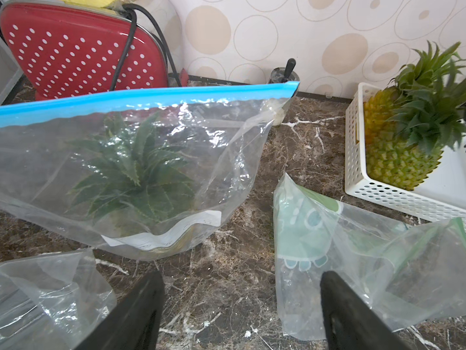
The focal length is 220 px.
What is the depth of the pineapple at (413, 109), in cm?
38.8
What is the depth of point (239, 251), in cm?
38.2
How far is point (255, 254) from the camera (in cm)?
38.3
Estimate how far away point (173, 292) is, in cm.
34.0
